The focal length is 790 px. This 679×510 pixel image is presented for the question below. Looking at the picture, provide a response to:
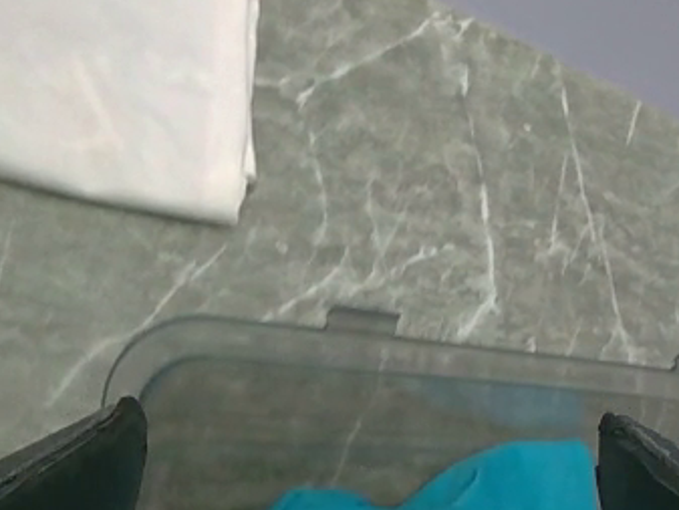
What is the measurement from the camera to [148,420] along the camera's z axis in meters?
0.387

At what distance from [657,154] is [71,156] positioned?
48.8cm

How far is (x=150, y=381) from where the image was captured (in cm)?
30.9

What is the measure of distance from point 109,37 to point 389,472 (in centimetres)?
28.9

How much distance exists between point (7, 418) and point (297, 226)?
0.640 feet

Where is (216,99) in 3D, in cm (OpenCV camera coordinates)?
(-7.1, -8.9, 47.7)

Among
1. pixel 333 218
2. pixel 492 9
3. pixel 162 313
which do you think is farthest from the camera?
pixel 492 9

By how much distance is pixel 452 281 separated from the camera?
51.1 cm

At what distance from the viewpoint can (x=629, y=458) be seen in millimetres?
124

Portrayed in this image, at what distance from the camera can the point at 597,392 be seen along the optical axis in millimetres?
401

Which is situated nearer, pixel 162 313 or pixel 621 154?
pixel 162 313

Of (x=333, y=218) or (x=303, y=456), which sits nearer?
(x=303, y=456)

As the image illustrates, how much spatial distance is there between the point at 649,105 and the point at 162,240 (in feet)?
1.574

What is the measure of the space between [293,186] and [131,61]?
114mm

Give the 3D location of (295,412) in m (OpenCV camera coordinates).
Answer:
(-0.023, 0.085, 0.421)

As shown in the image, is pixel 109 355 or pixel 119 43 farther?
pixel 119 43

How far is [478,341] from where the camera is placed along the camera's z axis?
49.6cm

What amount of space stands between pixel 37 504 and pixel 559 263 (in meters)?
0.497

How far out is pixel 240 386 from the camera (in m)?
0.416

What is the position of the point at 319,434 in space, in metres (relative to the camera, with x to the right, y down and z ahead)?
(-0.011, 0.097, 0.420)

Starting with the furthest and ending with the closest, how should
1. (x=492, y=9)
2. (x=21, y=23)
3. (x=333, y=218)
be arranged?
(x=492, y=9)
(x=333, y=218)
(x=21, y=23)

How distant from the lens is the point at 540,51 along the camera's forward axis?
67.4 centimetres

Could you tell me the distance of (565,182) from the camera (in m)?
0.606
